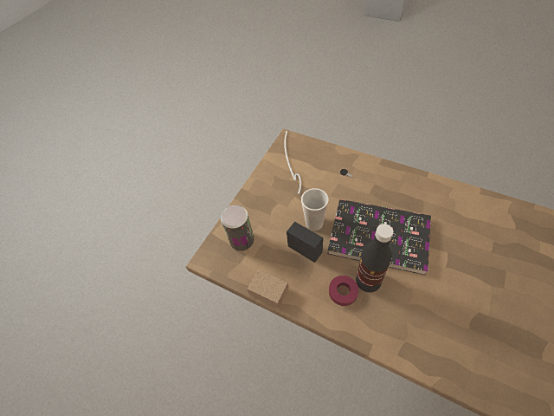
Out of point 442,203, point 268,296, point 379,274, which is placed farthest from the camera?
point 442,203

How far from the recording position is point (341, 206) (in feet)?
3.11

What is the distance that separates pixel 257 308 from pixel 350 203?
2.570 ft

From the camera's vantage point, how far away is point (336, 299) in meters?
0.81

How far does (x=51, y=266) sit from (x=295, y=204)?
4.638 feet

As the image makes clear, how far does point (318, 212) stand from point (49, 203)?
1.77 meters

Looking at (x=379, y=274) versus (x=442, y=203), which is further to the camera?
(x=442, y=203)

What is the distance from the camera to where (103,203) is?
1937mm

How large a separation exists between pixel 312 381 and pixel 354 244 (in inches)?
29.20

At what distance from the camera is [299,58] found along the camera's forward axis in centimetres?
257.0

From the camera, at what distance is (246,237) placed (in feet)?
2.87

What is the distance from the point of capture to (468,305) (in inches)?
31.19

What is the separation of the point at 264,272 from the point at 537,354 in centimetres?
59.8

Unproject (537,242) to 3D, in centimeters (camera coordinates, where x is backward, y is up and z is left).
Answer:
(-86.6, -8.4, -64.1)

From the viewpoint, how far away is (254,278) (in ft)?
2.73

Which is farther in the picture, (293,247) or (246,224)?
(293,247)

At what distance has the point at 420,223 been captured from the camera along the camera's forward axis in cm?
89.9

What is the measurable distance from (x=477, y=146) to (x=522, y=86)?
65.4 cm

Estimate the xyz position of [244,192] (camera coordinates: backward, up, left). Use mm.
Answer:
(-1028, 44, 95)

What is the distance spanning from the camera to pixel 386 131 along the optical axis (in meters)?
2.08

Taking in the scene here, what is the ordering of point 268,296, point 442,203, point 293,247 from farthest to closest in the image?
1. point 442,203
2. point 293,247
3. point 268,296

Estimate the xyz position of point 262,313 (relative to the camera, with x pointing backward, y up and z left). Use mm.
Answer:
(-1514, -453, 62)

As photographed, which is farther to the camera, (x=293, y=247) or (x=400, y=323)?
(x=293, y=247)
